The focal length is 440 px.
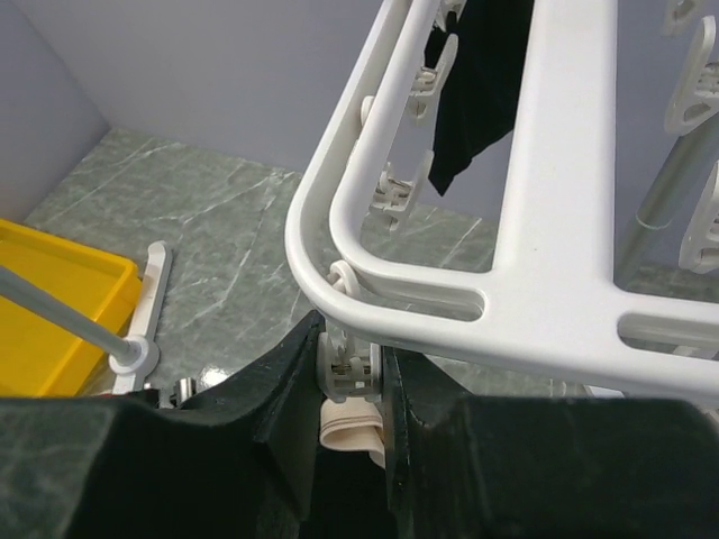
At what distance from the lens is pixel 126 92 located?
806mm

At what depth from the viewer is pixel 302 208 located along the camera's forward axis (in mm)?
120

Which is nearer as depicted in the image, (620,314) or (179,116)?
(620,314)

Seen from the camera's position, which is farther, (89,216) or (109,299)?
(89,216)

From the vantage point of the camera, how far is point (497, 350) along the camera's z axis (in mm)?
94

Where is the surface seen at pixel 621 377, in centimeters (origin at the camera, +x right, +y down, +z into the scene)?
(5.1, 2.2, 8.7)

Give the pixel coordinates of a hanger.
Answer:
(562, 202)

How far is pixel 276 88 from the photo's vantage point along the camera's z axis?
0.630 m

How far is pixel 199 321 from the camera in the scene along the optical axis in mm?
636

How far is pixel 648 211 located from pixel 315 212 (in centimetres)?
29.0

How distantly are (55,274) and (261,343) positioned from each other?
400 millimetres

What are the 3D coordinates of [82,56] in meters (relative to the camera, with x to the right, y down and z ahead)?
(-0.504, -0.372, 0.772)

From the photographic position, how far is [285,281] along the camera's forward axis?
65.0 centimetres

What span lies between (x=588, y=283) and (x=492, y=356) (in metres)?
0.027

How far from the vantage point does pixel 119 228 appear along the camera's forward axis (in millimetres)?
759

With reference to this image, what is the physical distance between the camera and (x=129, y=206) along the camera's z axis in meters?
0.784

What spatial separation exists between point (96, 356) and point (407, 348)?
647 millimetres

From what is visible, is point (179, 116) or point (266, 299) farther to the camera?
point (179, 116)
